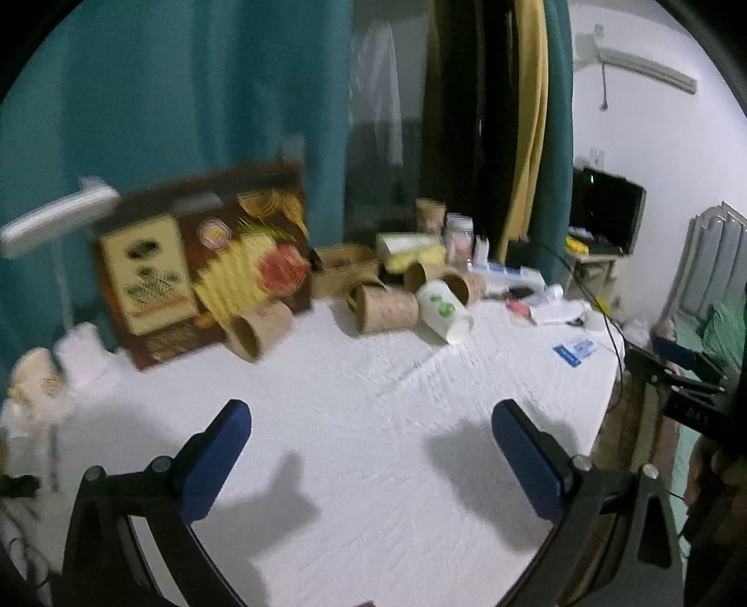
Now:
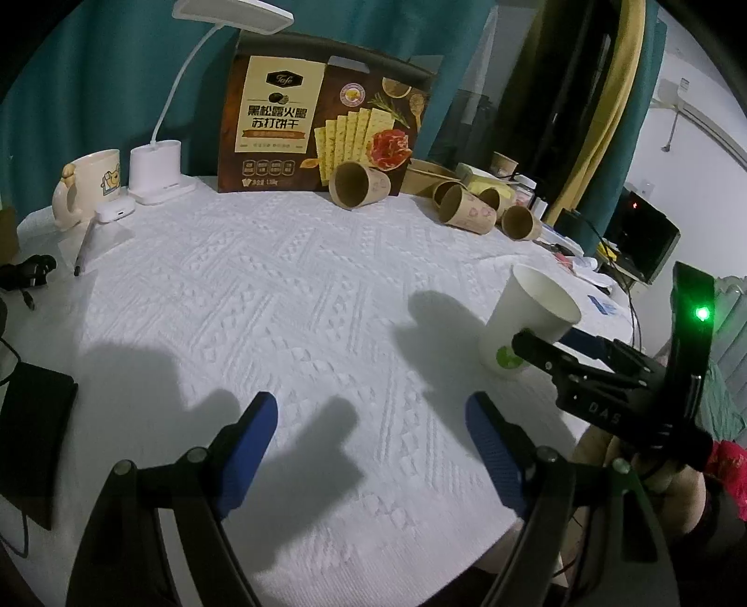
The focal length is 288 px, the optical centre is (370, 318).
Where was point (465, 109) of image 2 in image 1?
[389, 145]
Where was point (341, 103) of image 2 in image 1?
[207, 249]
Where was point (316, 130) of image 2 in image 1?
[195, 286]
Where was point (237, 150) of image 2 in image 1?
[134, 333]
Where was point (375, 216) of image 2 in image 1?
[282, 362]
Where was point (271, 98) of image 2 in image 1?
[140, 274]
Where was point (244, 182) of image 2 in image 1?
[156, 358]
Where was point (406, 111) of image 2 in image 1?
[283, 222]
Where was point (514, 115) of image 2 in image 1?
[438, 137]
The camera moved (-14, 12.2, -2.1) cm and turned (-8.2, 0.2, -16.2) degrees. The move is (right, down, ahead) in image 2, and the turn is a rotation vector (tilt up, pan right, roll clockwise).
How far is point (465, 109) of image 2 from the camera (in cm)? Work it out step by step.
Same point in image 1: (389, 145)
Lens distortion: too large to triangulate
Depth by eye: about 110.2 cm
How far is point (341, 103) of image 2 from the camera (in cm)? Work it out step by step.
Same point in image 1: (207, 249)
Lens distortion: too large to triangulate
Depth by eye: about 34.2 cm
